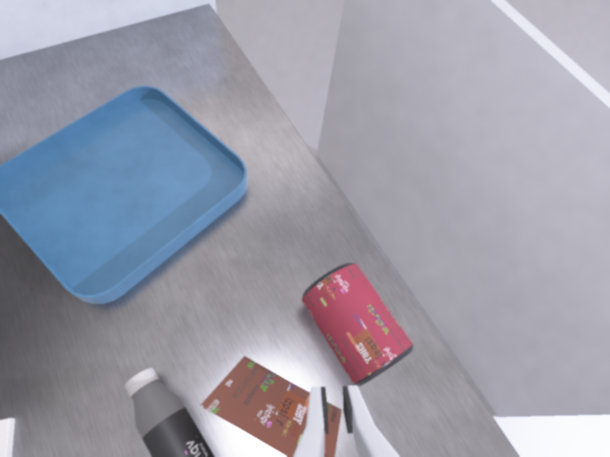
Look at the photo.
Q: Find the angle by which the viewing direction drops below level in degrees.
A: 63
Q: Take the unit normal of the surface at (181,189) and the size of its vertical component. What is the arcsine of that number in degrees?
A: 90
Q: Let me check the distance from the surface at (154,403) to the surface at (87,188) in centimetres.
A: 29.1
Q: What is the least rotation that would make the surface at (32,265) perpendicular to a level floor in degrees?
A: 90
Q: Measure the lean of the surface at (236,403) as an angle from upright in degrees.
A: 32
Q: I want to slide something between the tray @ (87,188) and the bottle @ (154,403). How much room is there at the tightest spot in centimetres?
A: 9.7
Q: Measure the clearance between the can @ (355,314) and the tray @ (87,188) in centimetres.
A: 15.4
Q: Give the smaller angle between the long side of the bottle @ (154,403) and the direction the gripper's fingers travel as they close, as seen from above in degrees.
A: 53
